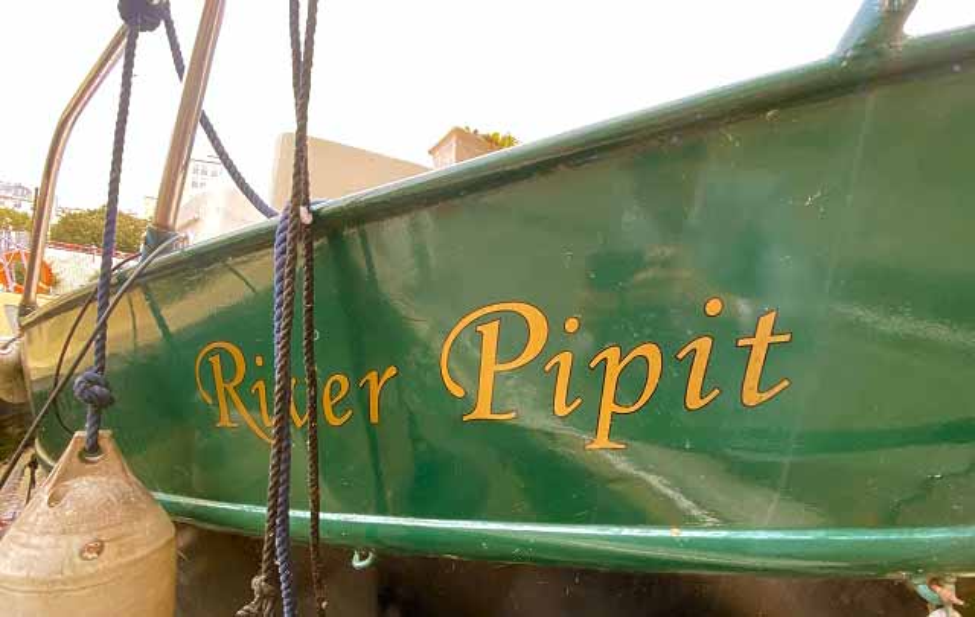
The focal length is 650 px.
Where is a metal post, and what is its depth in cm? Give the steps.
Location: (54, 163)
Opposite edges: (20, 313), (124, 26)
Size in pixels = sqrt((124 - 20)**2 + (313 - 26)**2) = 305 px
Real size ~ 62.5 cm
Depth = focal length * real size / size in pixels = 650 * 62.5 / 305 = 133.2 cm
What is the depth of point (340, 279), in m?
0.862
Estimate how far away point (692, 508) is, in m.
0.738
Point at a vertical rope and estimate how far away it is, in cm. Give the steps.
Location: (96, 374)
Opposite edges: (90, 453), (130, 23)
Size in pixels = sqrt((130 - 90)**2 + (453 - 23)**2) = 432 px
Real size ~ 57.2 cm
Depth = focal length * real size / size in pixels = 650 * 57.2 / 432 = 86.1 cm
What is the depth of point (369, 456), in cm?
87.5
